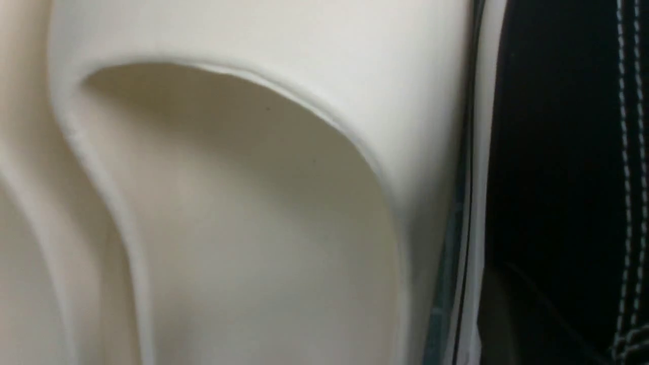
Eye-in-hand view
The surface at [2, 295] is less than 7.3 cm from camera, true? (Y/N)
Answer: N
